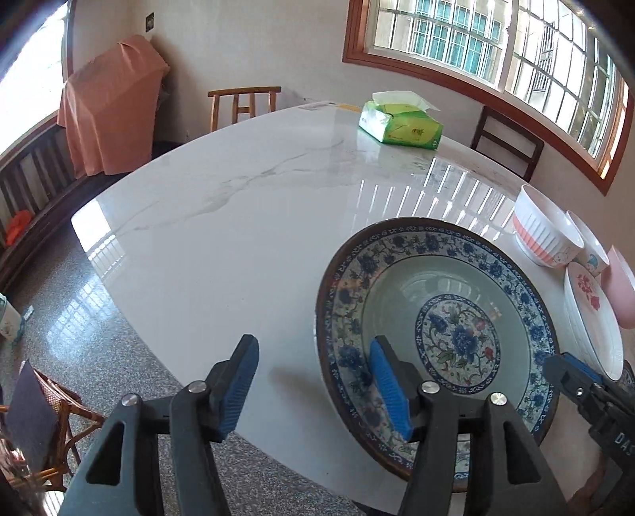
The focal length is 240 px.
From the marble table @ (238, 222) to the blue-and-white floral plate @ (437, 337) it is 18.8 centimeters.
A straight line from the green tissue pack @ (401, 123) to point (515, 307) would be 33.9 centimeters long.
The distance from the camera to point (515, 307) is 15.0 centimeters.
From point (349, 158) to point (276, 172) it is 11.2 centimeters.
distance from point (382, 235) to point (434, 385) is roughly 11.4 centimeters
